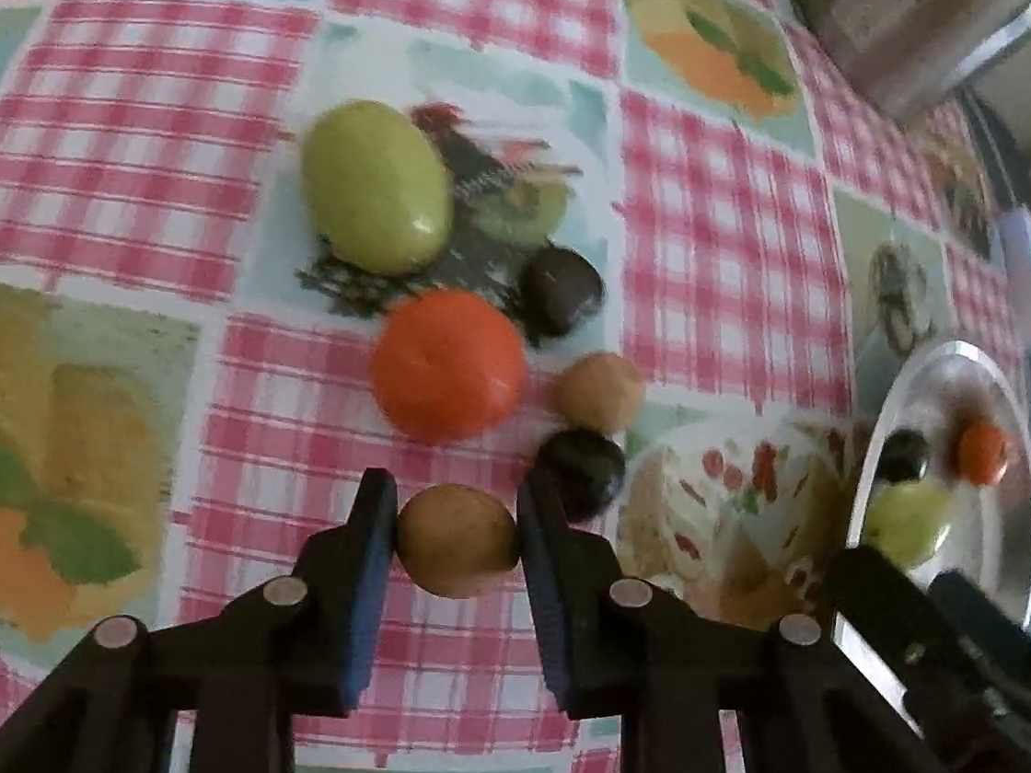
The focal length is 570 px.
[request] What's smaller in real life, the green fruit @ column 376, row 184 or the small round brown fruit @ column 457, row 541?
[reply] The small round brown fruit
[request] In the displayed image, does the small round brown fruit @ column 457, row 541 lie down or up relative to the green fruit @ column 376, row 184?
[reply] Down
